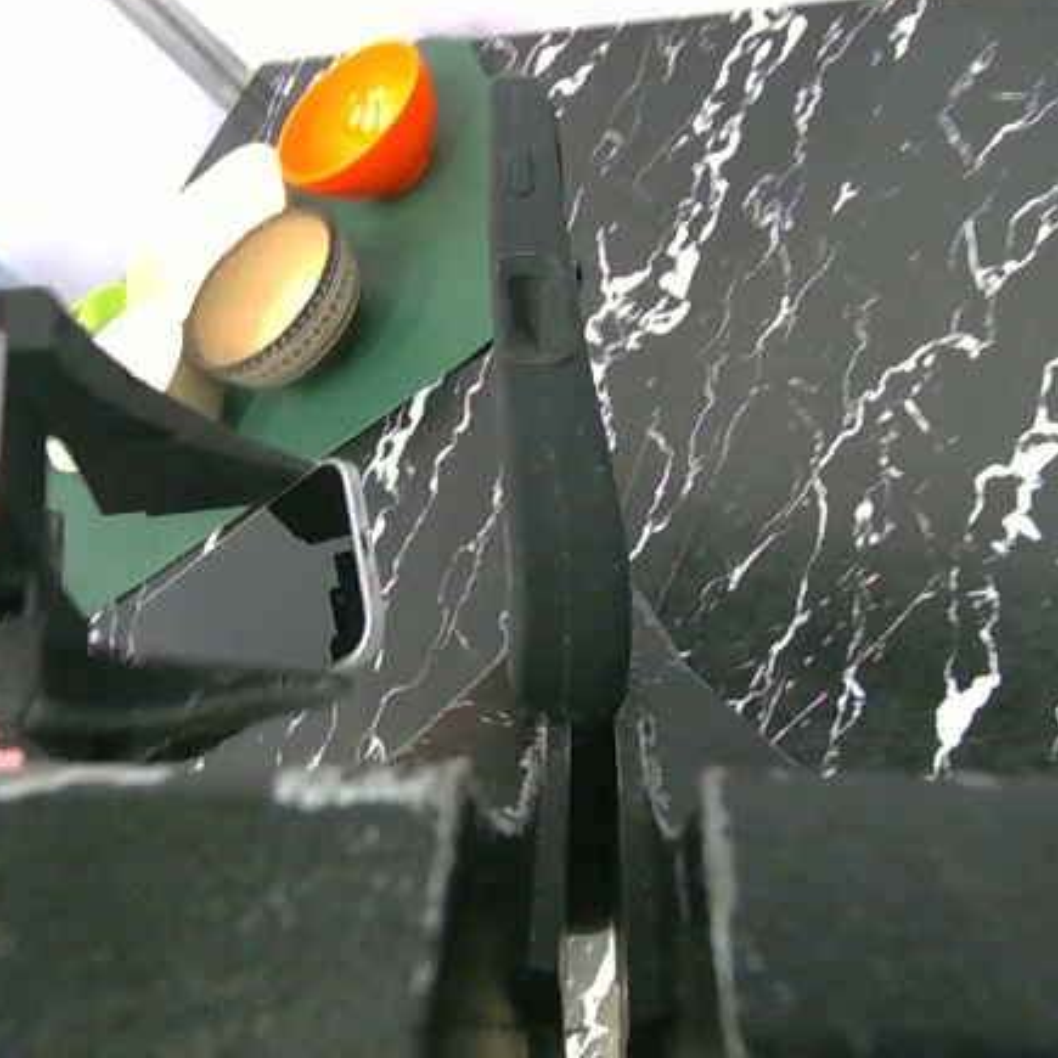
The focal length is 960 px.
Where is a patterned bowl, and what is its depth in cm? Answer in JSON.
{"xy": [305, 310], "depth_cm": 51.1}
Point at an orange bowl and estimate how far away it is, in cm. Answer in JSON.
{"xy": [385, 122], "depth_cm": 61.6}
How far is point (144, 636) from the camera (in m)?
0.385
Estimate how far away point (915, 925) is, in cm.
3.1
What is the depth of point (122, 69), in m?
0.781
